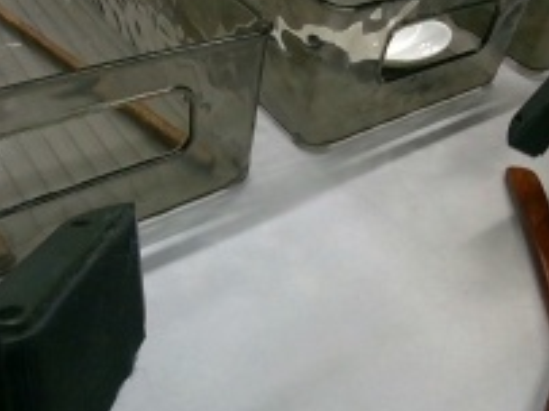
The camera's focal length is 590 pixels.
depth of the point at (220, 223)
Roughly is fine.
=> 0.24 m
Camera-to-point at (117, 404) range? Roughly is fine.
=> 0.19 m
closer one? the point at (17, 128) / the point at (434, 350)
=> The point at (17, 128)
